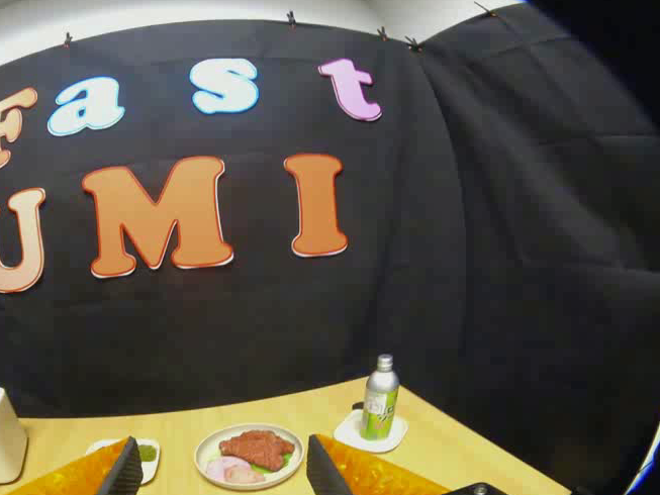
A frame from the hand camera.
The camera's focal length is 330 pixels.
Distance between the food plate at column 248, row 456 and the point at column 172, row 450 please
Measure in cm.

15.9 centimetres.

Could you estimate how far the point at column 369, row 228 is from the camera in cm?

85.5 centimetres.

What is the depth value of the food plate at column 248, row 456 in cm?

42.6 centimetres.

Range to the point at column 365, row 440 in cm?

50.1 centimetres.

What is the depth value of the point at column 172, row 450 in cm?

44.2 centimetres.

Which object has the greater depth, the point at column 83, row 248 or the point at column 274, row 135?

The point at column 274, row 135.

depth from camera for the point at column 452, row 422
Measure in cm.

54.7 centimetres.

